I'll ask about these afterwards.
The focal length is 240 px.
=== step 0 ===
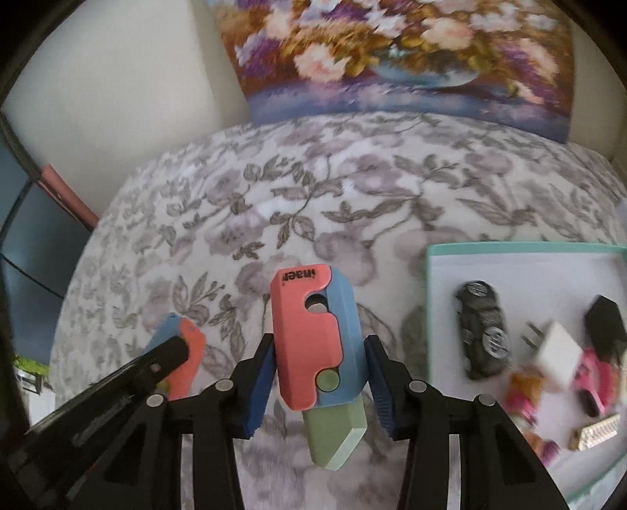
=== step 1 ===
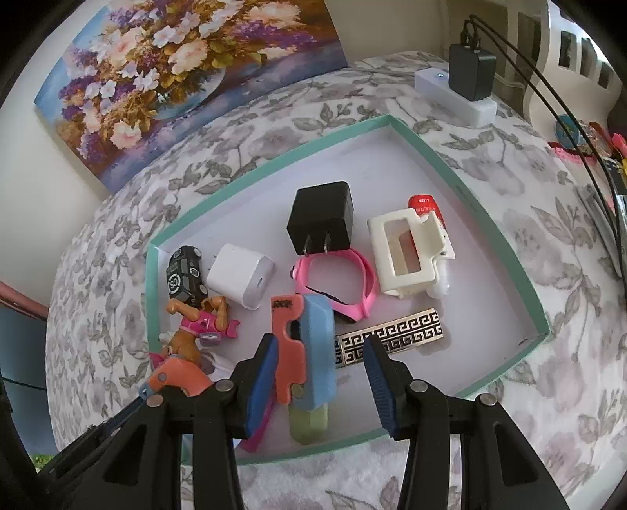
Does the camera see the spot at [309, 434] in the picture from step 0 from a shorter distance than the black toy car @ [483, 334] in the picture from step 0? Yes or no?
yes
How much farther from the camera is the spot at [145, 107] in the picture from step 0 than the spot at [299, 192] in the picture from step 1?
0.220 meters
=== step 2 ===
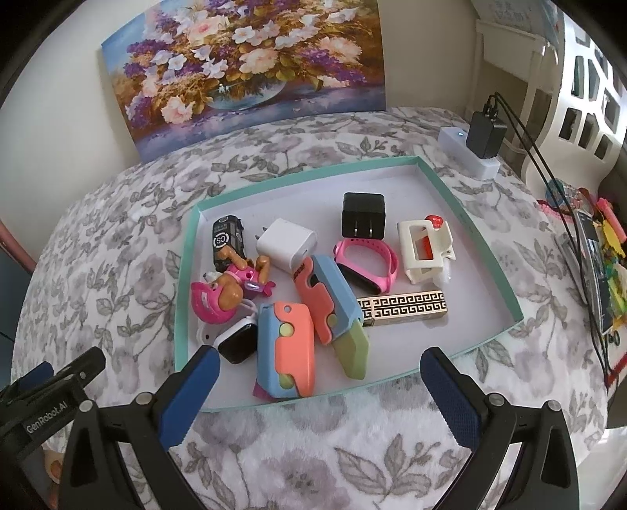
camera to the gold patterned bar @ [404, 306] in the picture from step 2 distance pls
0.183 meters
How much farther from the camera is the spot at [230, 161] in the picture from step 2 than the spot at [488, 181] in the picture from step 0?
0.151 meters
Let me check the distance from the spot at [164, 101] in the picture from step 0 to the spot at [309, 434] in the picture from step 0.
0.700 meters
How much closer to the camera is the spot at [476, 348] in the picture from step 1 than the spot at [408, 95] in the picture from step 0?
0.140 meters
